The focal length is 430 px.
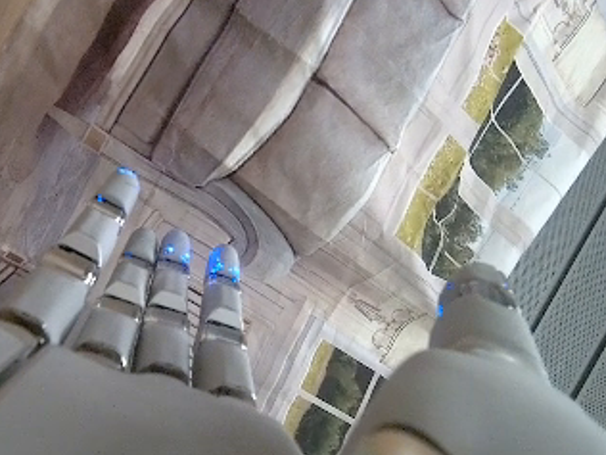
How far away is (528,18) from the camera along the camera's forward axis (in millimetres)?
753

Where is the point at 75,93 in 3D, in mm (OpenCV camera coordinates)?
(-261, -144, 460)

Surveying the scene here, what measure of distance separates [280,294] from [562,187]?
1.723 ft

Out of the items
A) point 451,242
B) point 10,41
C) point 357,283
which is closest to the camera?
point 10,41

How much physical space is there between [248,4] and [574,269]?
55.71 inches

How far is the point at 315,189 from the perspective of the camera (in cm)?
57.3

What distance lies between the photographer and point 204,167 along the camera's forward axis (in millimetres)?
525

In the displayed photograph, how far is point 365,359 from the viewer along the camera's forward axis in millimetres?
727

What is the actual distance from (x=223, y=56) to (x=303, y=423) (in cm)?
51.0

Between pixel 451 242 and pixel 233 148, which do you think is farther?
pixel 451 242

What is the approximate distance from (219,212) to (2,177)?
272 millimetres

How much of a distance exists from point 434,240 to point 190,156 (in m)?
0.400

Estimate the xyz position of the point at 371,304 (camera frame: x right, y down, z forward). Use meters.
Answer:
(0.100, 0.115, 0.711)

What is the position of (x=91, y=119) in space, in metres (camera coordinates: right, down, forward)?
(-0.245, -0.116, 0.463)

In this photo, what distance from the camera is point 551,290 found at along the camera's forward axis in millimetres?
1569

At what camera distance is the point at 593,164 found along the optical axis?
1684 mm

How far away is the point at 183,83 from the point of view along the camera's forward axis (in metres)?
0.498

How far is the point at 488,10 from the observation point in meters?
0.689

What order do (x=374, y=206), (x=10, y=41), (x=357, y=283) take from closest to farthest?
(x=10, y=41), (x=374, y=206), (x=357, y=283)

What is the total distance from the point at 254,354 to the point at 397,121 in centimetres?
35.7

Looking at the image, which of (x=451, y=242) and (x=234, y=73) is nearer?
(x=234, y=73)

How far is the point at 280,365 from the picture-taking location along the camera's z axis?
649 millimetres

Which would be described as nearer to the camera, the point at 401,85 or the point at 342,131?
the point at 342,131
